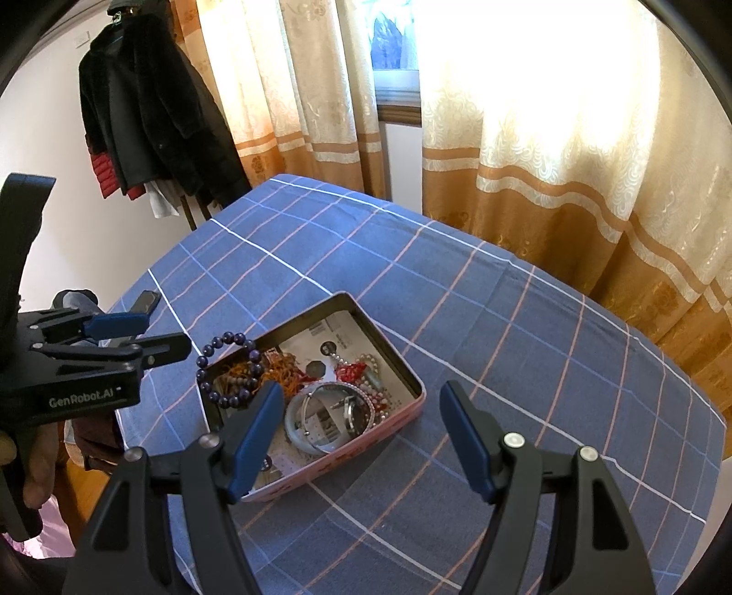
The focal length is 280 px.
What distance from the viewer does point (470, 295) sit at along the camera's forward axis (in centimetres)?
33.3

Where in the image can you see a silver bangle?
[362, 394]

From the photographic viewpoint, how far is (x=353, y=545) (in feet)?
0.616

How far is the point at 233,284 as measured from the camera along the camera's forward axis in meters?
0.406

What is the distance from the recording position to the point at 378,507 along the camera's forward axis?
0.687 feet

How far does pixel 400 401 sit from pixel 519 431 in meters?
0.130

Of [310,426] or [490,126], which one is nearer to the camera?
[310,426]

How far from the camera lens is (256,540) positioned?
0.633 ft

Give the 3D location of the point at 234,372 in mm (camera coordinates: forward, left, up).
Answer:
(275, 132, -65)

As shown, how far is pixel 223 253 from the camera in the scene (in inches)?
18.18

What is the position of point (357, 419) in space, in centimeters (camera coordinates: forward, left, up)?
(25.3, 0.1, -10.2)

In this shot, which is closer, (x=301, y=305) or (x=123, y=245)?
(x=301, y=305)

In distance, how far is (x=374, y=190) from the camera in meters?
0.881

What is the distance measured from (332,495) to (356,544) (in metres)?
0.055

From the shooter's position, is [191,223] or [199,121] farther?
[191,223]

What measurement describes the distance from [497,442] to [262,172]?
1.236 m

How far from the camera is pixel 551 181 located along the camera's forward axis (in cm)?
45.1

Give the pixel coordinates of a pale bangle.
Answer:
(298,426)

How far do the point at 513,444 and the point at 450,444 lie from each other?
19.3 centimetres
